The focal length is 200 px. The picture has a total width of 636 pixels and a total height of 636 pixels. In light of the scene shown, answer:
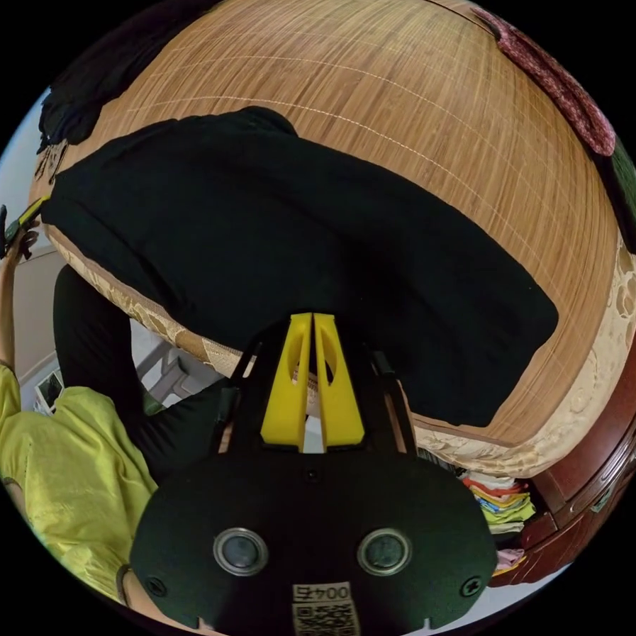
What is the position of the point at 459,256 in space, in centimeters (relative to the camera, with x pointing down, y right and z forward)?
(-5.8, 13.1, 15.0)

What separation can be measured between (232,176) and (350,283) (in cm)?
16.0

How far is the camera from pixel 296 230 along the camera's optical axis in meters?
0.169

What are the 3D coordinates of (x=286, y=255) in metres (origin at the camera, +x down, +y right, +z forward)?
(-0.058, -0.030, 0.178)

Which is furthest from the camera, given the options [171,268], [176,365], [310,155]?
[176,365]

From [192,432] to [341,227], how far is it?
0.416 m

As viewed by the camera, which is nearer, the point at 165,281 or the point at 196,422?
the point at 165,281

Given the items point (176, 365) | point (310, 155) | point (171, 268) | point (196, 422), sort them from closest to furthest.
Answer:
point (310, 155), point (171, 268), point (196, 422), point (176, 365)

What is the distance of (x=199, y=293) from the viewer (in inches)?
7.83

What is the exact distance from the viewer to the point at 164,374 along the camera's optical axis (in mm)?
901

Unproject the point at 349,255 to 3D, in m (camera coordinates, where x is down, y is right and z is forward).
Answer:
(-0.056, 0.028, 0.171)

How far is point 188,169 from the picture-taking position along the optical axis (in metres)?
0.152

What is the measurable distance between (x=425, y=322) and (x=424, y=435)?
20.2 centimetres

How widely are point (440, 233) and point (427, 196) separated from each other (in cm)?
3.5

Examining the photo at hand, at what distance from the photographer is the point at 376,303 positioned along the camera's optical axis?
181 millimetres

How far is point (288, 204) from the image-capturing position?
163 millimetres

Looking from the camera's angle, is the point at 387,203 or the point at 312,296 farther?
the point at 312,296

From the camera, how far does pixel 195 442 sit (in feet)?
0.924

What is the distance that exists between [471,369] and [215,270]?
0.314 m

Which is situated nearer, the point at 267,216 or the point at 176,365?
the point at 267,216

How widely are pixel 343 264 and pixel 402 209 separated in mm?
72

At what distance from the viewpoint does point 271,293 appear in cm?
19.2

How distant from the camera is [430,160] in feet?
0.450
